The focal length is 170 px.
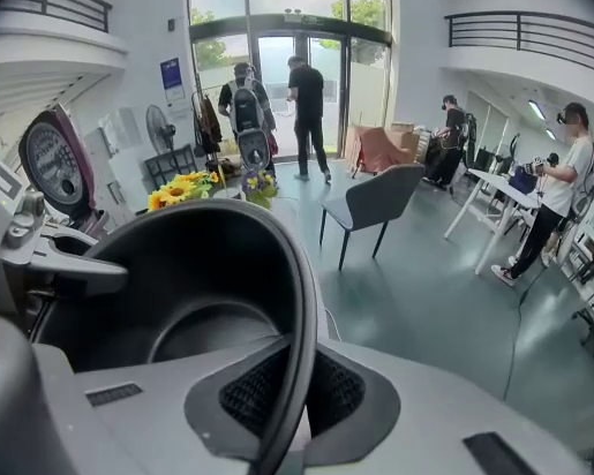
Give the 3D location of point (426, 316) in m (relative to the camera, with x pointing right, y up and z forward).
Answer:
(0.842, -0.500, 0.905)

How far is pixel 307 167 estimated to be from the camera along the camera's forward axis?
2.65 meters

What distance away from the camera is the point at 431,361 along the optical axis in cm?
69.2

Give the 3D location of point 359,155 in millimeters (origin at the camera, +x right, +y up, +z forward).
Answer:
(854, 1155, 2246)

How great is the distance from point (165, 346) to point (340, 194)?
7.579ft

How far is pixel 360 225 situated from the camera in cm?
92.6

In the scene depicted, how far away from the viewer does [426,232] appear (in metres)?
1.57

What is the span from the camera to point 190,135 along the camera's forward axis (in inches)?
94.01

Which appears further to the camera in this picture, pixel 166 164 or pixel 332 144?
pixel 332 144

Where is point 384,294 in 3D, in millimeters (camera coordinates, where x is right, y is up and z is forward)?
(597, -382, 1069)

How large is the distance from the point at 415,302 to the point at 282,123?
3478 millimetres

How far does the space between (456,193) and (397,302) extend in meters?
2.76

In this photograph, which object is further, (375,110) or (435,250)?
(375,110)

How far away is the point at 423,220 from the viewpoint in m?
1.73

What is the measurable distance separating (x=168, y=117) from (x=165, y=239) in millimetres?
3302

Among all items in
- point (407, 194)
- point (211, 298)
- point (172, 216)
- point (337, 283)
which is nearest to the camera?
point (172, 216)

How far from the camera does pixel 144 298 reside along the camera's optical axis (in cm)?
13.3

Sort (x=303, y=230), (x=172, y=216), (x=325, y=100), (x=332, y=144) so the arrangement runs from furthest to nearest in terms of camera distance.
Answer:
1. (x=332, y=144)
2. (x=325, y=100)
3. (x=303, y=230)
4. (x=172, y=216)

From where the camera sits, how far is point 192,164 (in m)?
2.65

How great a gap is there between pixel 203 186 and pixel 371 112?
157.73 inches

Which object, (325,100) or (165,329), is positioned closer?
(165,329)

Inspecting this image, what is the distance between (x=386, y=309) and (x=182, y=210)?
1.19 m

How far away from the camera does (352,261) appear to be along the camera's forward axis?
131.8 centimetres
